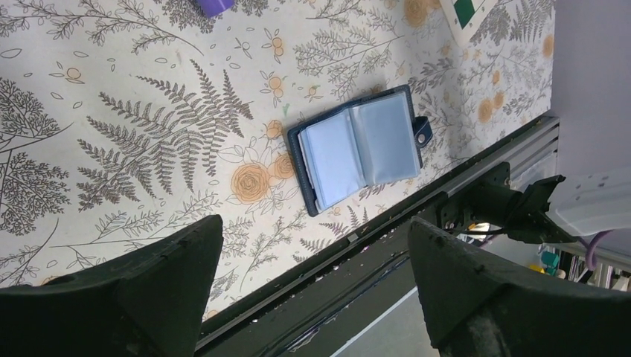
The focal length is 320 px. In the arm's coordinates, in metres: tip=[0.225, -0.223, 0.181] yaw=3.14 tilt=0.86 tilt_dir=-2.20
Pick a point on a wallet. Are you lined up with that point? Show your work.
Wallet: at (356, 146)
Where the gripper would land, going straight down: (207, 169)
Offset right in the image ≈ 0.164 m
Offset up in the image ≈ 0.013 m
Image right, in the arm's axes = (cos(yaw), sin(yaw)) = (cos(3.14), sin(3.14)) = (-1.000, 0.002)
Image up, in the arm's axes = (-sin(yaw), cos(yaw)) = (-0.002, -1.000)
Move = offset right * image right + offset up * image up = 0.164 * (-1.000, 0.002) + 0.013 * (-0.002, -1.000) = (-0.164, -0.013) m
New position = tip + move = (0.225, -0.223) + (-0.164, -0.013) = (0.061, -0.236) m
Length of the move = sqrt((-0.164)^2 + (-0.013)^2) = 0.165 m
Lined up (within 0.02 m)? 0.165 >= 0.02, so no
